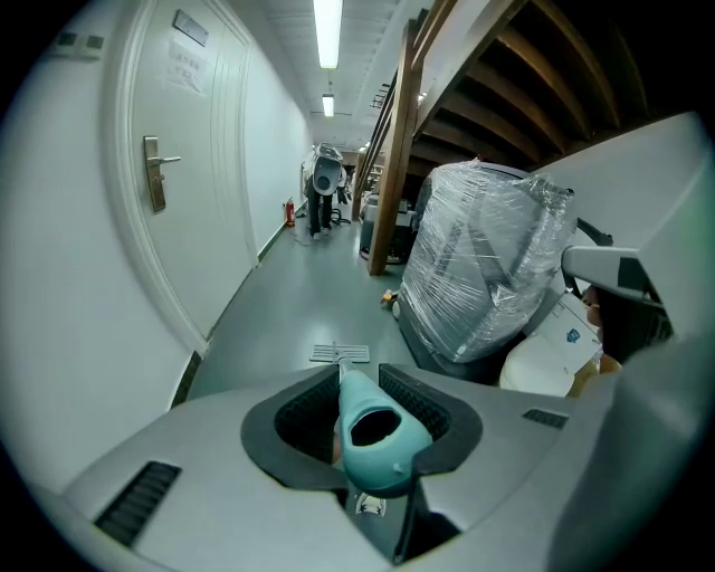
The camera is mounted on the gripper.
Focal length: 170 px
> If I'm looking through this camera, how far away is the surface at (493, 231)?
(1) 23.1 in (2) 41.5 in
(1)
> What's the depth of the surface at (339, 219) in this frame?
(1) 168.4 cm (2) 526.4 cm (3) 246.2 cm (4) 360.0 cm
(4)
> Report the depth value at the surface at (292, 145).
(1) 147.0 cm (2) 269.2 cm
(2)
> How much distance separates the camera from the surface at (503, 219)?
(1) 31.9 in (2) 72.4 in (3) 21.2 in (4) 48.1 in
(3)
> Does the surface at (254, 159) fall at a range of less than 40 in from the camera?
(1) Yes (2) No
(2)
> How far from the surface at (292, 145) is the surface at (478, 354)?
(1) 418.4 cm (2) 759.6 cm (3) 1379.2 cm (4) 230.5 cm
(1)
